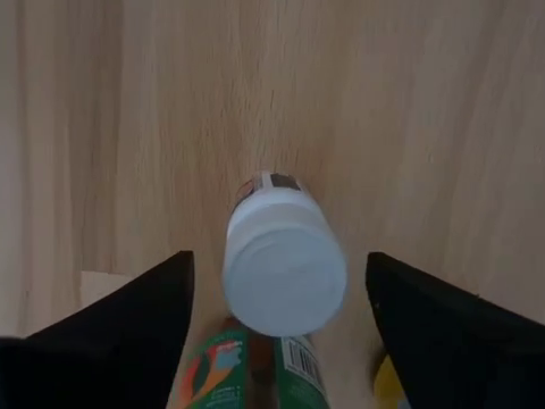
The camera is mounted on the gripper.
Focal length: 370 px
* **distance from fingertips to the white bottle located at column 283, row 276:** 1.6 centimeters.
